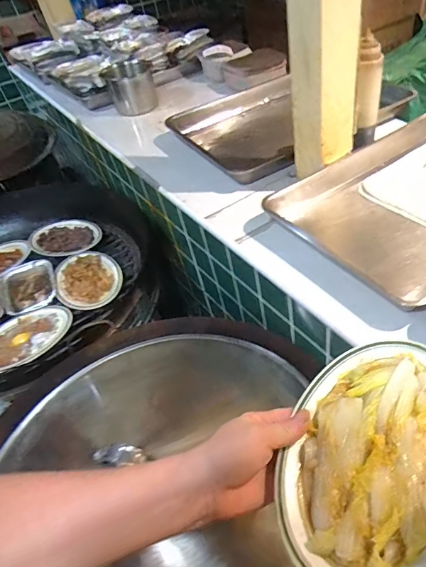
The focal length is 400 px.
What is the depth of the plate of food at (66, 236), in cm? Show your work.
Edges: (30, 247), (101, 230)
Physical size ≈ 23.2 cm
Size in the image = √((101 - 30)² + (247 - 230)²) = 73 px
Depth = focal length × physical size / size in the image = 400 × 23.2 / 73 = 127.1 cm
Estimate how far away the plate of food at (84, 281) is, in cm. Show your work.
Edges: (55, 280), (123, 280)
Physical size ≈ 19.4 cm
Size in the image = 123 - 55 = 68 px
Depth = focal length × physical size / size in the image = 400 × 19.4 / 68 = 114.1 cm
